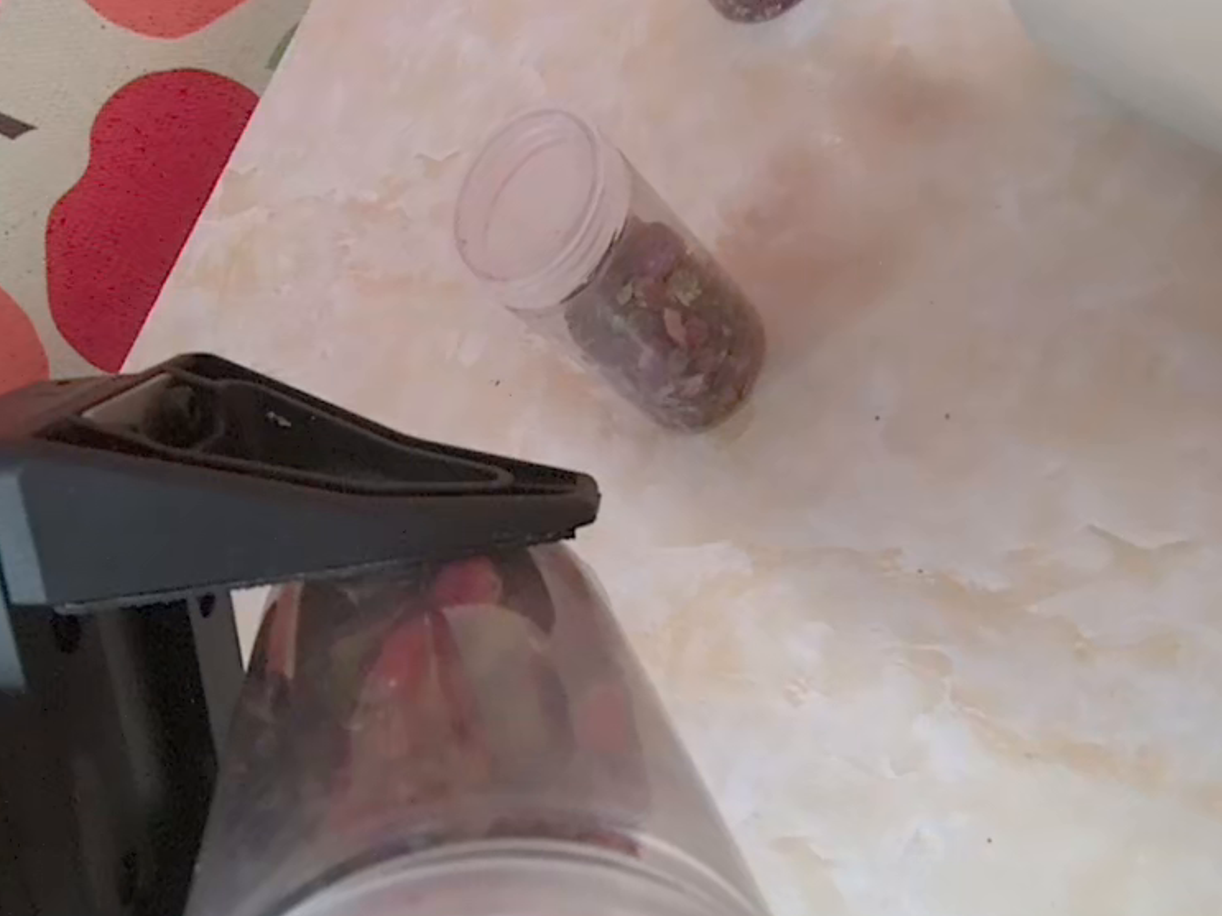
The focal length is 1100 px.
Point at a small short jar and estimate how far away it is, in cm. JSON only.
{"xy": [581, 250], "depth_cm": 31.8}
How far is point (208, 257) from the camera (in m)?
0.619
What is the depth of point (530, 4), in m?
0.512
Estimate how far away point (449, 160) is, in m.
0.520
